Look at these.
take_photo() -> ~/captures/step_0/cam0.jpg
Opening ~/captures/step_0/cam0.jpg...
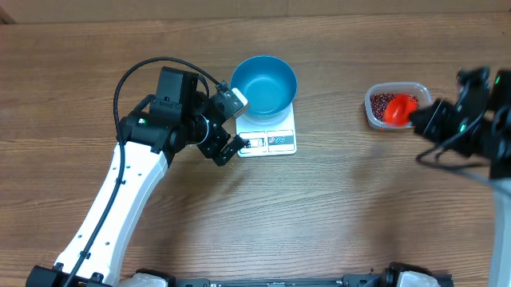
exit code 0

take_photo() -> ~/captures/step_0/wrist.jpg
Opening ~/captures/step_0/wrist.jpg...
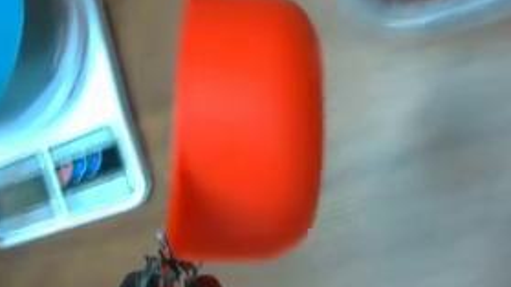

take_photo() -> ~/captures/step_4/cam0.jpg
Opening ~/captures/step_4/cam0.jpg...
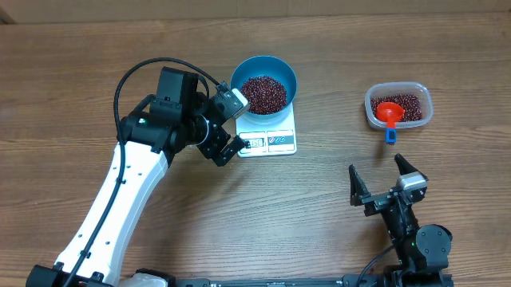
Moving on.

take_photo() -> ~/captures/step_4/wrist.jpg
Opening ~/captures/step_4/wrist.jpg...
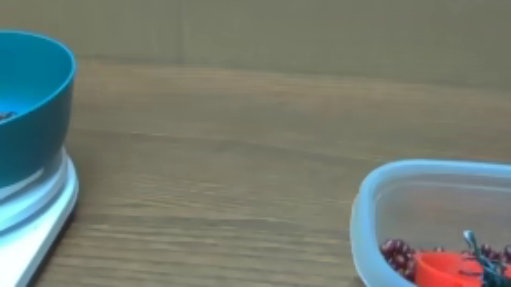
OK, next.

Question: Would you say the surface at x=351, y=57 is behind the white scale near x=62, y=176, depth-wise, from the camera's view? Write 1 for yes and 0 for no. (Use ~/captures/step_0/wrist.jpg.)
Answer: 0

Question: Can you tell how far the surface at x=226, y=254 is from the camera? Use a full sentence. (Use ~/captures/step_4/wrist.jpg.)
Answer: The estimated depth of the surface at x=226, y=254 from the camera is 15.1 inches.

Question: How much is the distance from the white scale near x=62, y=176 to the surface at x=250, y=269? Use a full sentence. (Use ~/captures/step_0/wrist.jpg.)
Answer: The Euclidean distance from the white scale near x=62, y=176 to the surface at x=250, y=269 measures 6.2 inches.

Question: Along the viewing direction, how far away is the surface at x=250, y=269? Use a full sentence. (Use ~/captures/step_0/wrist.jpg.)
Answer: The camera is separated from the surface at x=250, y=269 by 16.1 inches.

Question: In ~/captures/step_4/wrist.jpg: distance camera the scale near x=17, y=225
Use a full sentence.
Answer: The distance from the camera to the scale near x=17, y=225 is 14.1 inches.

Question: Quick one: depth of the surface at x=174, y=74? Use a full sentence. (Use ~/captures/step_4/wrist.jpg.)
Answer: The z-distance from the camera to the surface at x=174, y=74 is 24.6 inches.

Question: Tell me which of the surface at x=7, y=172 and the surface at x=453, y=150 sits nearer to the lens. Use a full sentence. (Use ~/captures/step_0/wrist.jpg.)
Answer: Out of the surface at x=7, y=172 and the surface at x=453, y=150, closest to the camera is the surface at x=453, y=150.

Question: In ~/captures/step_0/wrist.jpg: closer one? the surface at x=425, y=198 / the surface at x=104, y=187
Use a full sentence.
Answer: Out of the surface at x=425, y=198 and the surface at x=104, y=187, closest to the camera is the surface at x=425, y=198.

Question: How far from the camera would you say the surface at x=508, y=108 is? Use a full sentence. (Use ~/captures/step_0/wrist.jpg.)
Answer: The distance from the camera to the surface at x=508, y=108 comes out to 13.8 inches.

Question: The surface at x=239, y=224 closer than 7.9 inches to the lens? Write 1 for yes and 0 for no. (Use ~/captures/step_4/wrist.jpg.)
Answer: 0

